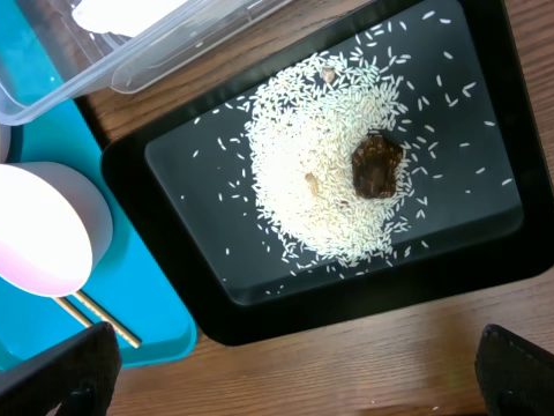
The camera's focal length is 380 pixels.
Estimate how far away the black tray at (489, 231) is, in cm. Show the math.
Actual size ≈ 27.6 cm
Edges: (134, 223), (532, 118)
Apparent size = √((532 - 134)² + (223 - 118)²) = 412 px
Depth = focal length × actual size / apparent size = 380 × 27.6 / 412 = 25.5 cm
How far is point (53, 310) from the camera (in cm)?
40.5
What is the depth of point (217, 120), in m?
0.275
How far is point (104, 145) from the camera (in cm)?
30.8
